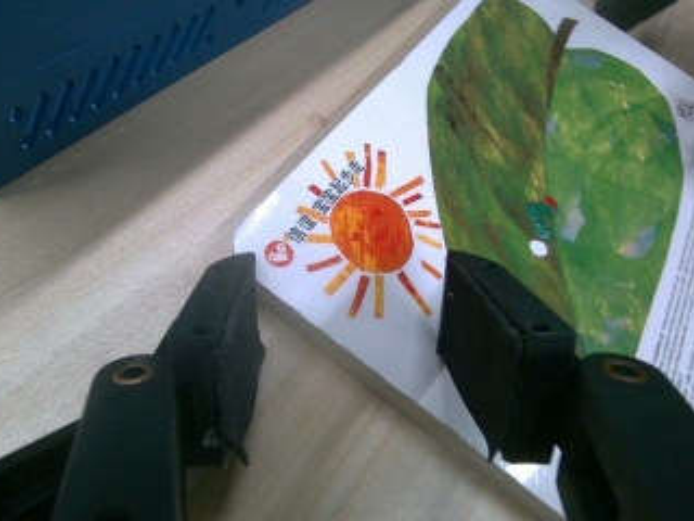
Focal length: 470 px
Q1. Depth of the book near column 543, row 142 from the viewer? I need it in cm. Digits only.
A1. 14.9

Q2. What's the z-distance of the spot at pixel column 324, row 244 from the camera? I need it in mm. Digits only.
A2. 104

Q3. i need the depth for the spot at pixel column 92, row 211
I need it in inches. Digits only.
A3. 4.3

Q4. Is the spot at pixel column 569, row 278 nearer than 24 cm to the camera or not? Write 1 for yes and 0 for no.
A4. 1

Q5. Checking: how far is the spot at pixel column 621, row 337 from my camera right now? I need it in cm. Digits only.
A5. 11.6

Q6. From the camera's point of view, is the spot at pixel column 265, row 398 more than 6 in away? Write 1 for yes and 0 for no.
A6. 0

